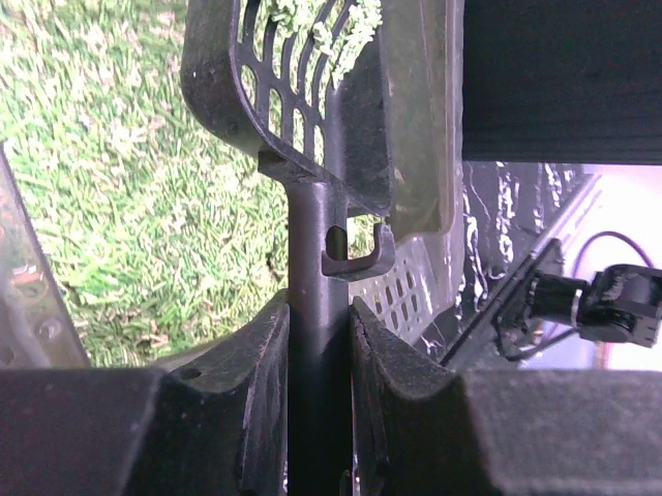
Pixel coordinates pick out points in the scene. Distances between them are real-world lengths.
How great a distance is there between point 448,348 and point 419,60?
295 millimetres

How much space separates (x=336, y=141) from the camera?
0.164 meters

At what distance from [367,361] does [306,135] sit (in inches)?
3.57

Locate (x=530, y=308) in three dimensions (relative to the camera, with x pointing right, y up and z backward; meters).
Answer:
(0.270, -0.076, -0.528)

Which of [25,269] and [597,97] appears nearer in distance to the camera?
[25,269]

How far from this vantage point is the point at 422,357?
0.088 m

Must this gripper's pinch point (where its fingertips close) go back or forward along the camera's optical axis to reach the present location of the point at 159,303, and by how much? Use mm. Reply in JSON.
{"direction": "forward", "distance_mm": 46}

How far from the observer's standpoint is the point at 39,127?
16.7cm

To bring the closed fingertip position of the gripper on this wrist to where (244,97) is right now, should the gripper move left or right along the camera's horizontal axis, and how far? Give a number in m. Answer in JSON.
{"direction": "left", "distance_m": 0.018}

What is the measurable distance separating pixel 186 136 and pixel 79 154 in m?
0.052

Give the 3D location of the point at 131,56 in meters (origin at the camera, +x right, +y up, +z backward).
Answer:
(-0.088, 0.089, -0.184)

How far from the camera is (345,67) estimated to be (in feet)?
0.535

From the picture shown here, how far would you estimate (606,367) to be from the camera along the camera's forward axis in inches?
30.87

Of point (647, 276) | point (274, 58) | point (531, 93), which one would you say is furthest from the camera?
point (647, 276)

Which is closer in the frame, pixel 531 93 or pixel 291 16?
pixel 291 16

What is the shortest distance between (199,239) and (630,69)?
24.0 centimetres

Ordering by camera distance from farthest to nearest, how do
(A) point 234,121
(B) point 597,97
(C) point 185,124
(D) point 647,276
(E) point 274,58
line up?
(D) point 647,276 > (B) point 597,97 > (C) point 185,124 > (E) point 274,58 > (A) point 234,121

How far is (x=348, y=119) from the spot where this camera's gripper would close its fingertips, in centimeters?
7.5

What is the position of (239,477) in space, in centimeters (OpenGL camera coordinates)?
(-1.5, -4.0, -7.1)

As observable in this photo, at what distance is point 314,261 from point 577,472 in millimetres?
94

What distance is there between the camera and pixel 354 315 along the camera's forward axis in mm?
119

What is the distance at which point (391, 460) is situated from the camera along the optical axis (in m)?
0.060

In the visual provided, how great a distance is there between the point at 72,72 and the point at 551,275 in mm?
560

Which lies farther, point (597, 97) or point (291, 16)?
point (597, 97)

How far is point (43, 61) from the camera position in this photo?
16.7cm

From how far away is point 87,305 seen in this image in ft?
0.568

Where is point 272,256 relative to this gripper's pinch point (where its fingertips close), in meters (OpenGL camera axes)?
(-0.028, 0.015, -0.087)
